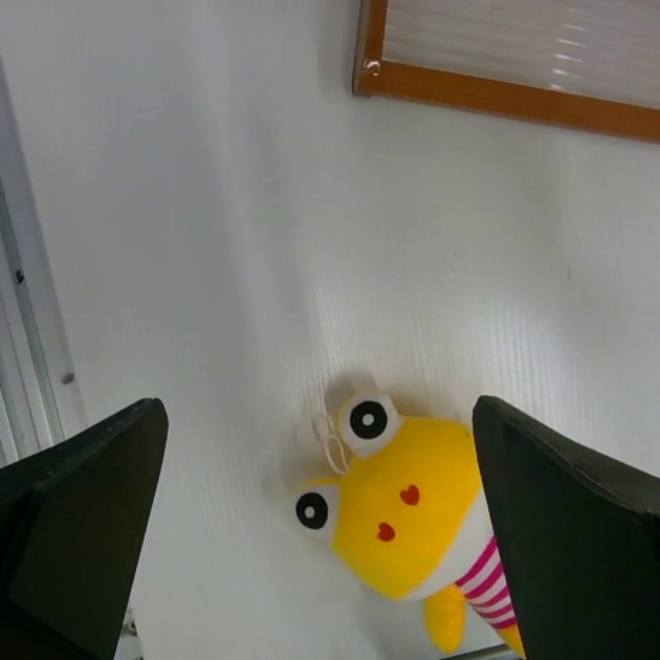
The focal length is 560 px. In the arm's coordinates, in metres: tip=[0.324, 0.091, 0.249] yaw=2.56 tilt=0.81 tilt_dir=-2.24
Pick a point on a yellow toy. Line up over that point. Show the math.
Yellow toy: pixel (406, 517)
Where the gripper would land: (290, 347)
Offset right in the picture ~ 0.064 m
Offset up in the picture ~ -0.093 m
Picture right, in the arm's axes = (cos(yaw), sin(yaw)) = (cos(2.56), sin(2.56)) = (-0.836, 0.549)
Picture up, in the arm's axes = (-sin(yaw), cos(yaw)) = (-0.549, -0.836)
Move = offset right * picture right + offset up * picture up = 0.064 * (-0.836, 0.549) + (-0.093) * (-0.549, -0.836) = (-0.002, 0.113) m
Goal = tip + move = (0.324, 0.091) + (-0.002, 0.113) = (0.322, 0.204) m
Length of the move = sqrt((-0.002)**2 + 0.113**2) = 0.113 m
Lined up before the move (within 0.02 m)? 0.113 >= 0.02, so no
